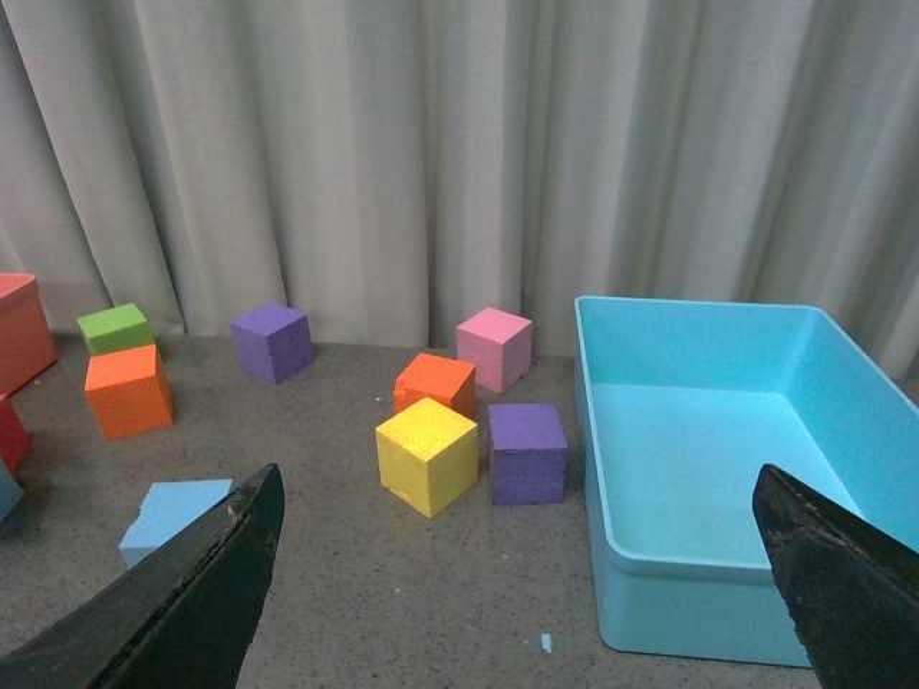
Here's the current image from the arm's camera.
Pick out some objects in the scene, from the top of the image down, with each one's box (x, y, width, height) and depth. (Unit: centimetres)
- gray curtain: [0, 0, 919, 376], 58.7 cm
- orange cube: [0, 273, 57, 122], 62.5 cm
- light blue plastic bin: [576, 297, 343, 369], 58.8 cm
- purple cube: [231, 303, 83, 80], 60.2 cm
- green cube: [78, 303, 77, 53], 61.1 cm
- pink cube: [457, 307, 76, 86], 58.3 cm
- orange cube: [85, 344, 89, 95], 52.7 cm
- orange cube: [393, 353, 82, 66], 51.3 cm
- red cube: [0, 395, 32, 82], 50.7 cm
- yellow cube: [376, 398, 102, 120], 43.2 cm
- purple cube: [488, 403, 81, 102], 44.0 cm
- light blue cube: [0, 459, 24, 62], 46.9 cm
- light blue cube: [119, 479, 112, 89], 38.1 cm

